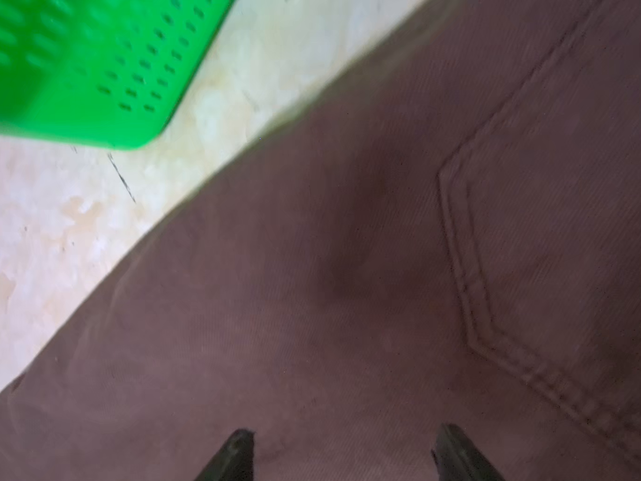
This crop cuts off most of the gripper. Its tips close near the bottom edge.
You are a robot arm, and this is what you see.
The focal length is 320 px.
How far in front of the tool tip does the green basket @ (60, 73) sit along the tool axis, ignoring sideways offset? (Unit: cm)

8.7 cm.

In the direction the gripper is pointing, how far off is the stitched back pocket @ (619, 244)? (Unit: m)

0.037 m.

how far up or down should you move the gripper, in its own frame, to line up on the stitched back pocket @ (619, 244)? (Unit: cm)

Up: 5.0 cm.

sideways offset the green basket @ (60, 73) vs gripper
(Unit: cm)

Left: 11.7 cm.

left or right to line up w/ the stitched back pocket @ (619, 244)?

Right.

